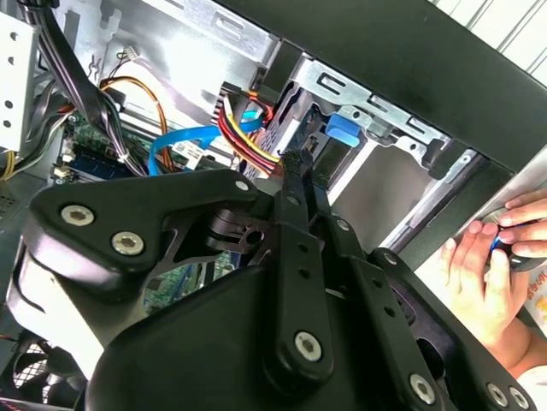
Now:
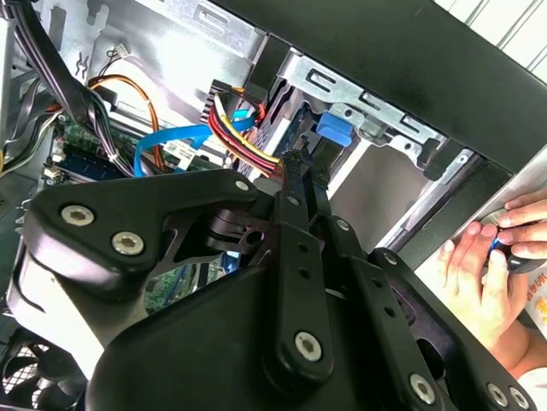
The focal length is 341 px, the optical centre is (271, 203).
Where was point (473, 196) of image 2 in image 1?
[476, 195]
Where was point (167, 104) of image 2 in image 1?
[173, 104]
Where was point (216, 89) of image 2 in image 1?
[226, 91]
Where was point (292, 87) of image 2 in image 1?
[301, 89]
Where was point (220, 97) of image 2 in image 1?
[229, 98]
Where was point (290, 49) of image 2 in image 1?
[302, 54]
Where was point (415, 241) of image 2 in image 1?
[419, 238]
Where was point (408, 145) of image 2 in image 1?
[413, 146]
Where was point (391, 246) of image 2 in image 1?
[395, 243]
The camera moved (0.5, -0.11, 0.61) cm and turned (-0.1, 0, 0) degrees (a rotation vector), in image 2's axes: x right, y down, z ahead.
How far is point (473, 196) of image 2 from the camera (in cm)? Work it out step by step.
In image 1: (476, 195)
Lens distortion: small
With the camera's turn undone = (476, 195) rotated by (0.1, 0, 0) degrees = (476, 194)
Disparity in x = 476 - 473 = 3 px, too small to triangulate
Depth ≈ 16.4 cm
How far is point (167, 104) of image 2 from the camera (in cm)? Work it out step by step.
In image 1: (173, 104)
Lens distortion: small
With the camera's turn undone = (173, 104) rotated by (0.1, 0, 0) degrees = (173, 103)
Disparity in x = 173 - 167 = 6 px, too small to triangulate
Depth ≈ 30.6 cm
